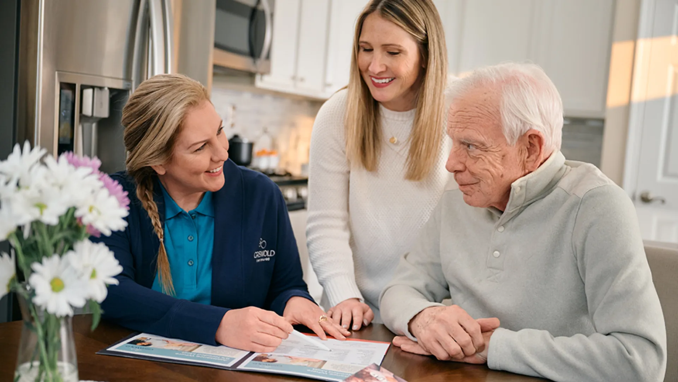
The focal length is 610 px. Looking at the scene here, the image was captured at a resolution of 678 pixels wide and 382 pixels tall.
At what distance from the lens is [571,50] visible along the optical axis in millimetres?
4434

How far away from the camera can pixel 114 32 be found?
84.6 inches

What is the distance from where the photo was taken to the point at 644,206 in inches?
162

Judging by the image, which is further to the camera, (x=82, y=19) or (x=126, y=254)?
(x=82, y=19)

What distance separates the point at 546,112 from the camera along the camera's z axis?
4.41ft

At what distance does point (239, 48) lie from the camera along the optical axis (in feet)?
11.2

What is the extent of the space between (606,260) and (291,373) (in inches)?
26.0

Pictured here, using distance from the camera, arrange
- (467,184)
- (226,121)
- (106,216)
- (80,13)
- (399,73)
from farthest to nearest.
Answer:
1. (226,121)
2. (80,13)
3. (399,73)
4. (467,184)
5. (106,216)

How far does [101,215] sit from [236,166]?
95 centimetres

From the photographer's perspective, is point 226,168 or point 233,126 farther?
point 233,126

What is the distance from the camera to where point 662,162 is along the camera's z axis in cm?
403

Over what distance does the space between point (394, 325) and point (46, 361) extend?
0.82m

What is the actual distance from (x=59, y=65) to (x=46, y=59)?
49mm

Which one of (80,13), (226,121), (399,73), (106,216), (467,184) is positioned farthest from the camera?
(226,121)

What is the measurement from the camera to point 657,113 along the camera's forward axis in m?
4.02

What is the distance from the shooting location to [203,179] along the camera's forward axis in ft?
4.89

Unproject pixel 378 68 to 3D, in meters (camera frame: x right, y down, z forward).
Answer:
(0.11, -0.34, 1.69)

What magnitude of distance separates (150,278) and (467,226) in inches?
30.7

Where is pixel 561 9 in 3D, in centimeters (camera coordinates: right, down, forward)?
(163, -133, 446)

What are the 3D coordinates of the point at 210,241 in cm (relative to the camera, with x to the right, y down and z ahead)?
(-32, 13, 154)

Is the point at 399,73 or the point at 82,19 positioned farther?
the point at 82,19

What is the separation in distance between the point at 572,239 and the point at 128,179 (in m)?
1.07

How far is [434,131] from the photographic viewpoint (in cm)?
177
